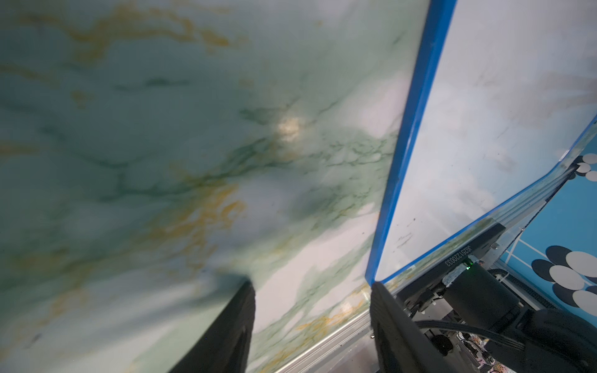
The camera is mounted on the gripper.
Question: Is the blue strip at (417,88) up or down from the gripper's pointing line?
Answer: up

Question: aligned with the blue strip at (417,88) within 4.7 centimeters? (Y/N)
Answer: N

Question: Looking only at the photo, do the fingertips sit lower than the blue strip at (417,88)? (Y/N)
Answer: Y

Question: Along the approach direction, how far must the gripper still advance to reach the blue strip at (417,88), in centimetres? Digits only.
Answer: 1.5

